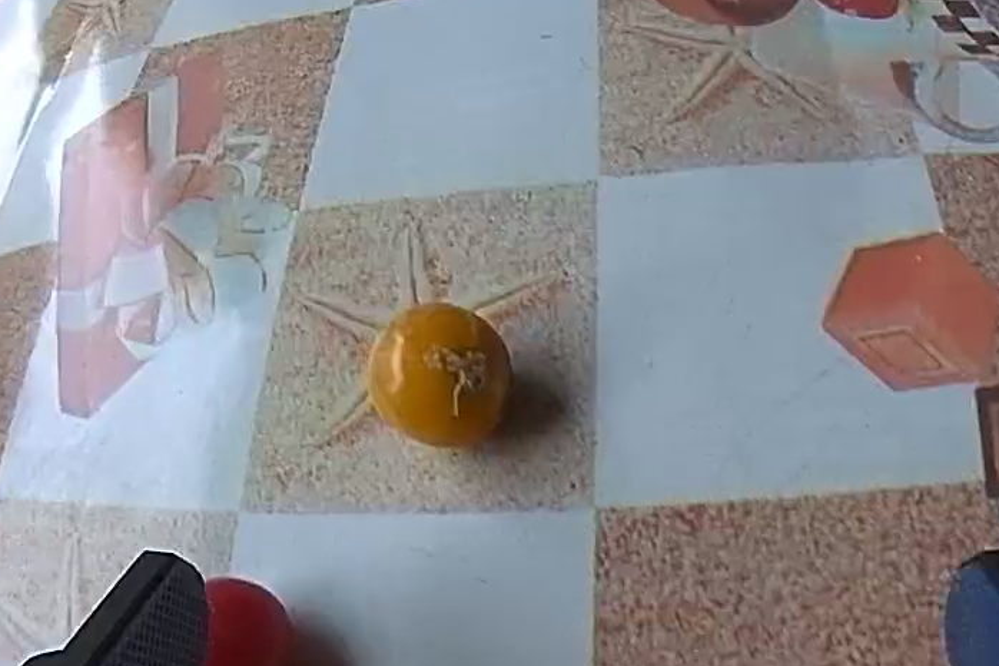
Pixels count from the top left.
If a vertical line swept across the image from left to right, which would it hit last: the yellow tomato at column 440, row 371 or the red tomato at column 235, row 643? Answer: The yellow tomato
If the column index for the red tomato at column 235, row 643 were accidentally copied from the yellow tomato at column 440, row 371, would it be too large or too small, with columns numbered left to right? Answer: Too large
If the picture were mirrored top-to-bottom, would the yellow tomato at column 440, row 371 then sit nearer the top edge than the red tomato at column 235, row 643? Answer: No
